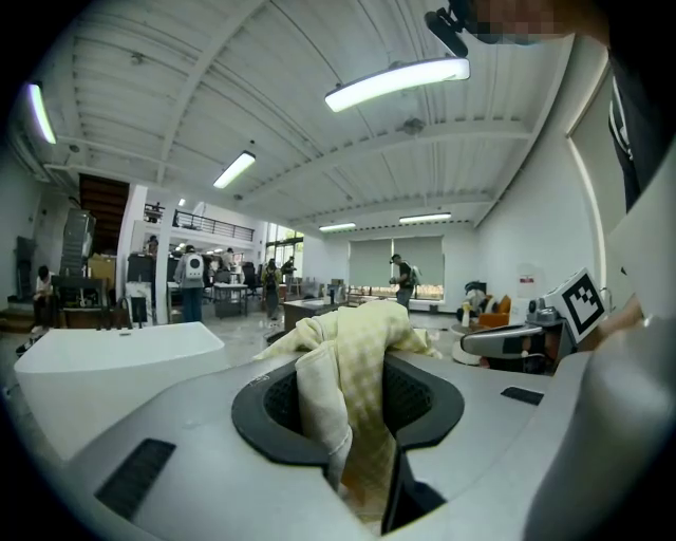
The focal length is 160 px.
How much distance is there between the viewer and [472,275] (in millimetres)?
4016

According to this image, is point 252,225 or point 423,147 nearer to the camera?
point 423,147

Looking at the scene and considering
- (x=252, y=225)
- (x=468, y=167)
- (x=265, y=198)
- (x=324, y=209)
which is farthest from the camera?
(x=252, y=225)

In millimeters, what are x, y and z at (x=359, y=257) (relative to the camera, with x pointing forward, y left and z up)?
(5495, -590, 415)

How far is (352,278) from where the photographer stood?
218.91 inches

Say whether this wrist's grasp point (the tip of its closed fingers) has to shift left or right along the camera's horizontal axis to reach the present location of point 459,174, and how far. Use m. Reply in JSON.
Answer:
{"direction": "right", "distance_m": 2.020}

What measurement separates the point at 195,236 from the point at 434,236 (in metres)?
7.148

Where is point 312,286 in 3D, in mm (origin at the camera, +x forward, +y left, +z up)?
(5495, 1065, -617)

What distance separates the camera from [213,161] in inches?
74.27

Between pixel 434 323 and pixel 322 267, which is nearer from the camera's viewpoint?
pixel 434 323

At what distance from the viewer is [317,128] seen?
1582 millimetres

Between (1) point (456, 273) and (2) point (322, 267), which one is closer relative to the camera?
(1) point (456, 273)

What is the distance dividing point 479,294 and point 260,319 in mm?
4701

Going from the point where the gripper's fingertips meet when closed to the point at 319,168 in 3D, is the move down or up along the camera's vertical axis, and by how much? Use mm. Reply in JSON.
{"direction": "up", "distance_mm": 1553}

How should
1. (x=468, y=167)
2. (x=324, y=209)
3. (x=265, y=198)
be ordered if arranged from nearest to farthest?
(x=468, y=167) < (x=265, y=198) < (x=324, y=209)

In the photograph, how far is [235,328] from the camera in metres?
2.562

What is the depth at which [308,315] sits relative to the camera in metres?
1.614

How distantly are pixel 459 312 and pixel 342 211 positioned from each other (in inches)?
151.69

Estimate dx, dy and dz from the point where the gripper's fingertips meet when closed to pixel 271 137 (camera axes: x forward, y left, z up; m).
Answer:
(1.561, 0.949, 1.807)

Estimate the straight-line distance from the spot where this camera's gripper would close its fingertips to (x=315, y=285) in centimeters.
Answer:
551.7

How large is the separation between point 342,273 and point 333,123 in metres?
4.236

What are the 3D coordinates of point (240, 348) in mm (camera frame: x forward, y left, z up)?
(1883, 1434, -1109)

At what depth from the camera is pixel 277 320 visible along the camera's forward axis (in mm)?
3333

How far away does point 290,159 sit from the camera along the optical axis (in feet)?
7.016

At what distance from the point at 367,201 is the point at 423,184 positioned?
51.83 inches

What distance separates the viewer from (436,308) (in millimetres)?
4428

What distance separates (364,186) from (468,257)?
3.789 m
